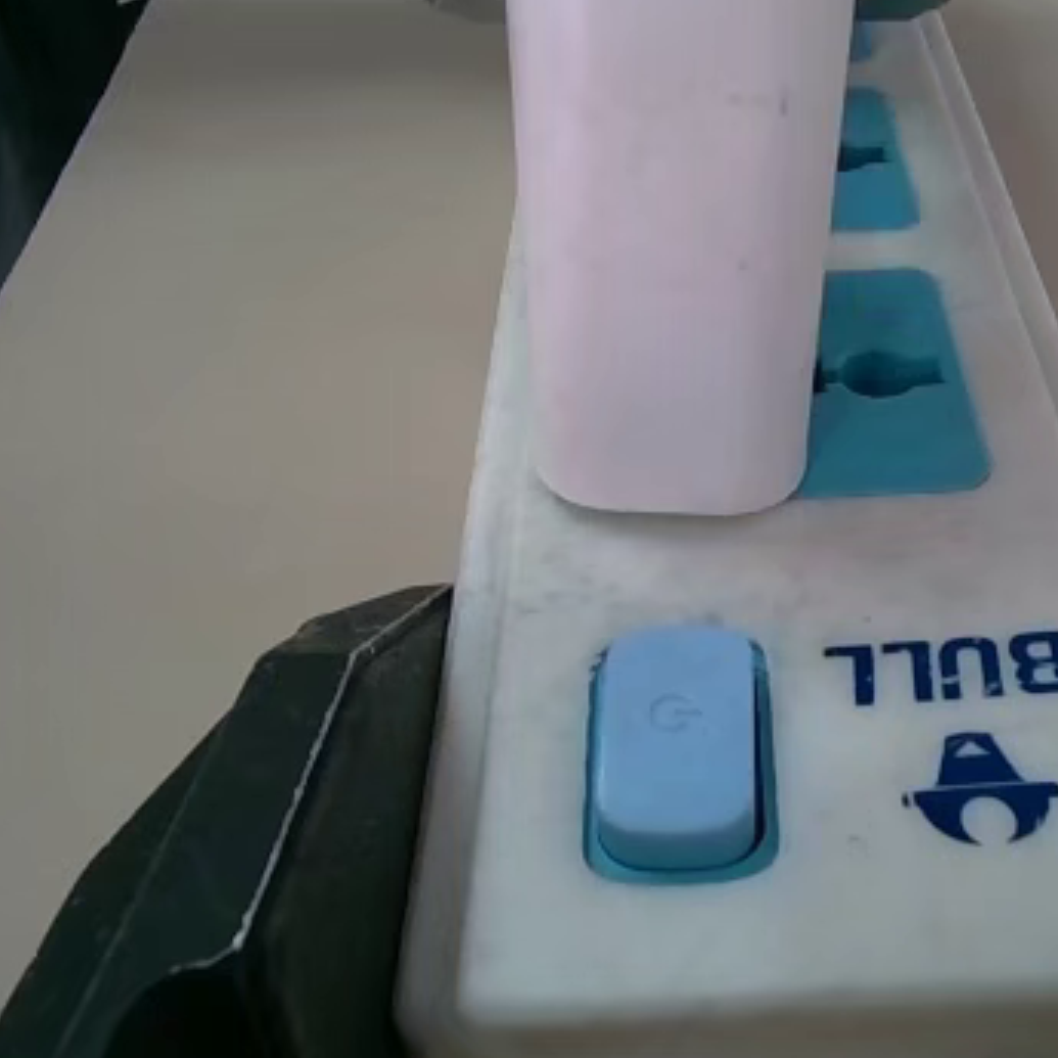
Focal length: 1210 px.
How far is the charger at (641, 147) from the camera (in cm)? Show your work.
Actual span ≈ 2.2 cm
Edges: (516, 147), (838, 147)
Span in pixels = 838 - 516 = 322 px
Depth = focal length · actual span / span in pixels = 1210 · 2.2 / 322 = 8.3 cm
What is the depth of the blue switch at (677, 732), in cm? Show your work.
Actual span ≈ 1.8 cm
Edges: (677, 627), (677, 881)
Span in pixels = 881 - 627 = 254 px
Depth = focal length · actual span / span in pixels = 1210 · 1.8 / 254 = 8.6 cm
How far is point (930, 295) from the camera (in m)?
0.119
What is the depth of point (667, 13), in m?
0.075
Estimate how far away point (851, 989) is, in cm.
7.3
